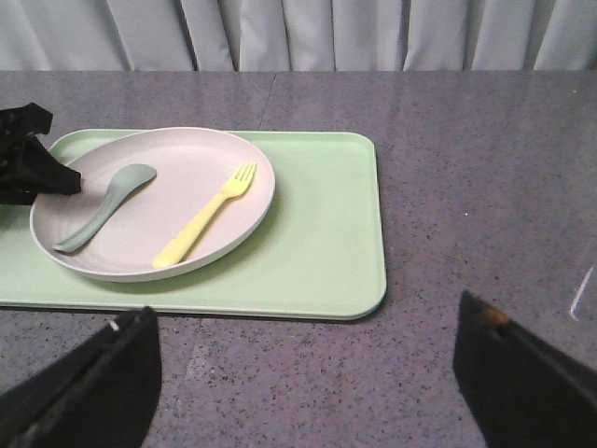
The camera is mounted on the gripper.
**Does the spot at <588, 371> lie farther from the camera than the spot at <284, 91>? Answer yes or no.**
No

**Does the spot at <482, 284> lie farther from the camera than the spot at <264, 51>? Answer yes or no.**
No

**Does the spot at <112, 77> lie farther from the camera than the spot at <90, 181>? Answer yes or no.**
Yes

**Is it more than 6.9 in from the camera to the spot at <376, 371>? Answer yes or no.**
Yes

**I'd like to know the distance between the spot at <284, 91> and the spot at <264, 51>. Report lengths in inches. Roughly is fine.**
About 3 in, straight-line.

